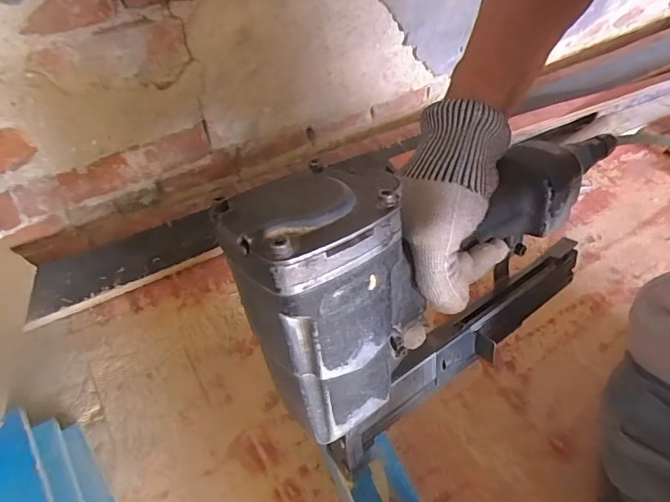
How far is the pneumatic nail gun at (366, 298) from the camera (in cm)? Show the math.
Endpoints: (325, 450), (570, 239)
Physical size: about 23.4 cm
Size in pixels = sqrt((570 - 325)^2 + (450 - 239)^2) = 323 px
Focal length: about 470 px
Depth = focal length * physical size / size in pixels = 470 * 23.4 / 323 = 34.0 cm
